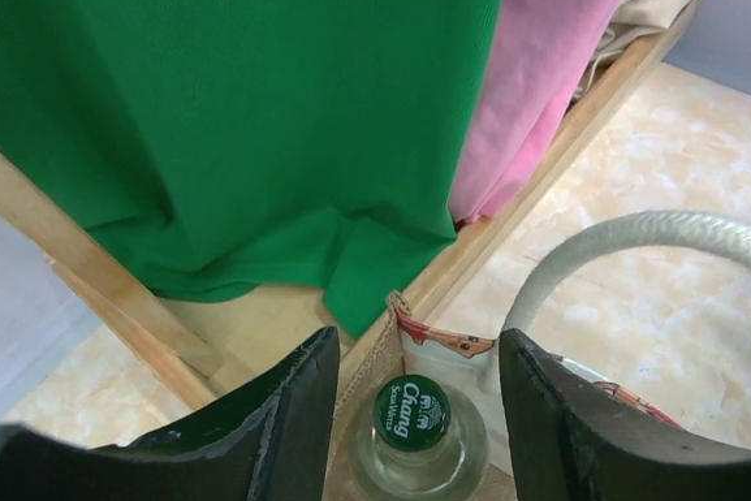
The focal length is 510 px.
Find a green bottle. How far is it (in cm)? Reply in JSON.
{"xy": [419, 439], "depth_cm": 16.8}
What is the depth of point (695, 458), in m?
0.06
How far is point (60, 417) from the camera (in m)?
0.35
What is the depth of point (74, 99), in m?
0.23
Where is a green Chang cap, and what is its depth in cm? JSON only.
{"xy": [411, 411], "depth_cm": 17.2}
